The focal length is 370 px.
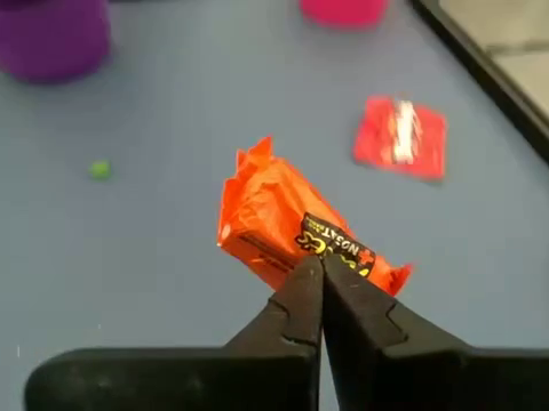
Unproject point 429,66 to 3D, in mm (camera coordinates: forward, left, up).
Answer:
(396, -169, 151)

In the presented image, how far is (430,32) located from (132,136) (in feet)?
1.19

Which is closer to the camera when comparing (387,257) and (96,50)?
(387,257)

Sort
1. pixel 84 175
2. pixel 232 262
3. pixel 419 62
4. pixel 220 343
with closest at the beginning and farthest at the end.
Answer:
1. pixel 220 343
2. pixel 232 262
3. pixel 84 175
4. pixel 419 62

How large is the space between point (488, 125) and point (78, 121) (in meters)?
0.38

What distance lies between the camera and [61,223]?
0.27 metres

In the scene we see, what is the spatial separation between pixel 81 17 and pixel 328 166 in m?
0.26

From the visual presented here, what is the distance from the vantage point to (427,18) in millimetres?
446

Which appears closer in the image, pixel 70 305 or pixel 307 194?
pixel 307 194

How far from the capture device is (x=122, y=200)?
11.07 inches

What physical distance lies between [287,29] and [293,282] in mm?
415

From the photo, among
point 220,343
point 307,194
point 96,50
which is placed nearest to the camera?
point 307,194

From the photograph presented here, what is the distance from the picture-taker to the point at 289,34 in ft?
1.40

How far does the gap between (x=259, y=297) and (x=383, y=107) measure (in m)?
0.20

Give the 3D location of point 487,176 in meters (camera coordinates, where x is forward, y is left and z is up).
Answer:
(0.303, -0.179, 0.024)

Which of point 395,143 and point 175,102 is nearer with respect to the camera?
point 395,143

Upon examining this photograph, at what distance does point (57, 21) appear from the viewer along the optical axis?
1.043 ft

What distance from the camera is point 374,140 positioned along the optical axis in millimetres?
314

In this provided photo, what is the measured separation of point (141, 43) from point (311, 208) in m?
0.37

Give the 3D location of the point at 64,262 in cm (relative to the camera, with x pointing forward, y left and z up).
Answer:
(24.9, 13.9, -3.8)

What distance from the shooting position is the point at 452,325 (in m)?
0.23

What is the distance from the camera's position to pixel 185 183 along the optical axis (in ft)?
0.96

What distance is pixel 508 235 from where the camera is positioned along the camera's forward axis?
26.9 centimetres
